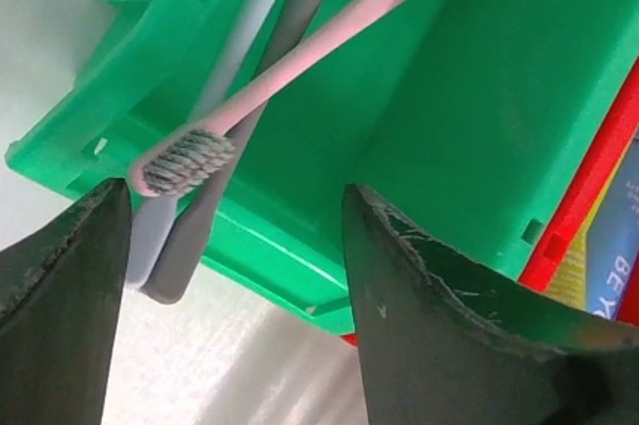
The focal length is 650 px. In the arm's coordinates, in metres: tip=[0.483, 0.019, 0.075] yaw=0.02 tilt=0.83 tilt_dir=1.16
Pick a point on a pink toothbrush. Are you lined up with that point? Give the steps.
Pink toothbrush: at (352, 8)
Where the gripper would land if it went straight down: (219, 194)
Offset right in the picture ≈ 0.047 m
Offset up in the picture ≈ 0.045 m
Picture right, in the arm's axes = (cos(yaw), sin(yaw)) = (cos(0.02), sin(0.02)) = (1.000, 0.020)
Picture up, in the arm's axes = (-sin(yaw), cos(yaw)) = (-0.020, 1.000)
Move = offset right × picture right + offset up × picture up = 0.047 × (1.000, 0.020) + 0.045 × (-0.020, 1.000) = (0.046, 0.046) m
New position = tip + move = (0.483, 0.019) + (0.046, 0.046) = (0.529, 0.065) m
Length of the move = √(0.046² + 0.046²) = 0.065 m
Lined up (within 0.02 m)? 0.065 ≥ 0.02, so no
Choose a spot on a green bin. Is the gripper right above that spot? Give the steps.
Green bin: at (530, 60)
Where the gripper would land if it went straight down: (219, 194)
Offset right in the picture ≈ 0.103 m
Offset up in the picture ≈ 0.030 m
Picture right, in the arm's axes = (cos(yaw), sin(yaw)) = (cos(0.02), sin(0.02)) = (1.000, 0.020)
Picture up, in the arm's axes = (-sin(yaw), cos(yaw)) = (-0.020, 1.000)
Move = offset right × picture right + offset up × picture up = 0.103 × (1.000, 0.020) + 0.030 × (-0.020, 1.000) = (0.102, 0.032) m
New position = tip + move = (0.483, 0.019) + (0.102, 0.032) = (0.585, 0.051) m
Length of the move = √(0.102² + 0.032²) = 0.107 m
Lined up (within 0.02 m)? 0.107 ≥ 0.02, so no
